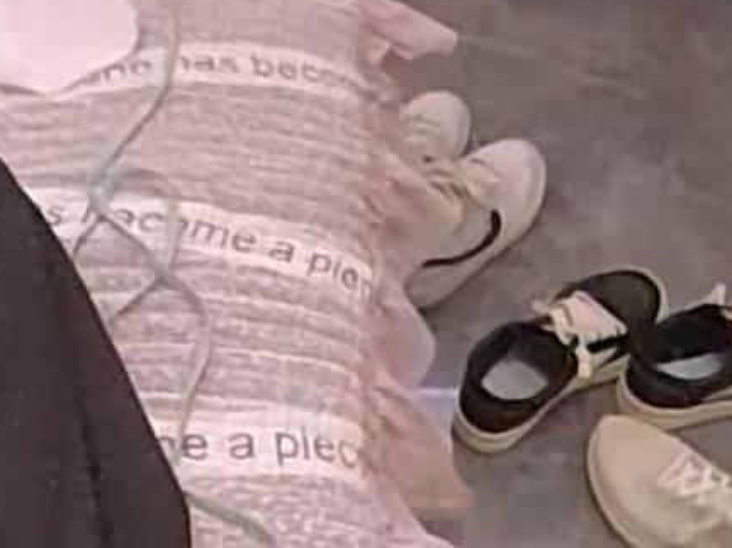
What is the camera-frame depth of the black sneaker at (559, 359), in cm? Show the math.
Opposite edges: (453, 422), (662, 284)
Physical size across the line of sight ≈ 23.4 cm
Apparent size = sqrt((662 - 453)^2 + (422 - 284)^2) = 250 px
Focal length ≈ 1200 px
Distance = focal length * physical size / apparent size = 1200 * 23.4 / 250 = 112.3 cm
